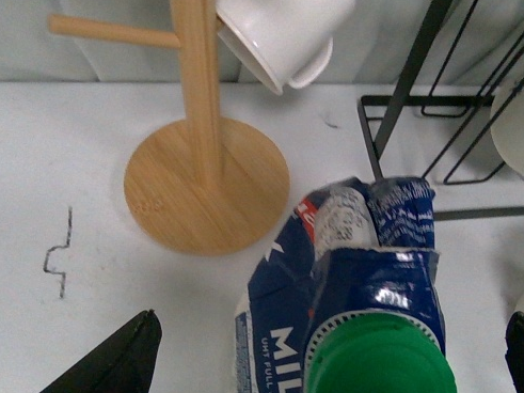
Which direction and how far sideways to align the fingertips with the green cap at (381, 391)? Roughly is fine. Right: 9mm
